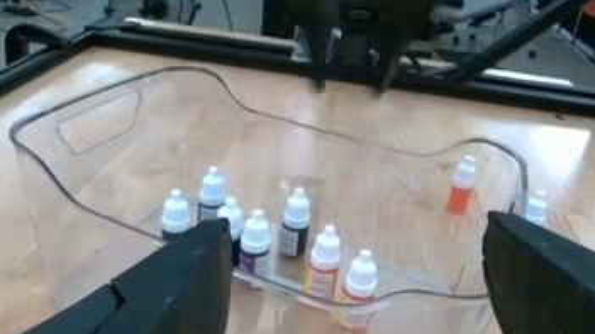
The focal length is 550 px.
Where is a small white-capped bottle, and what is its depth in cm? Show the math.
Position in the image: (322, 268)
Opposite edges: (318, 296), (330, 224)
Apparent span = √((330 - 318)² + (296 - 224)²) = 73 px
Physical span ≈ 4.6 cm
Depth = focal length × physical span / apparent span = 550 × 4.6 / 73 = 34.7 cm
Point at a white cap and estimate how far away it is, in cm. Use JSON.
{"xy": [214, 183], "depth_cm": 38.5}
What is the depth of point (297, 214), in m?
0.377
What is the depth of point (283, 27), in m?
1.134
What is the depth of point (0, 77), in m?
0.580
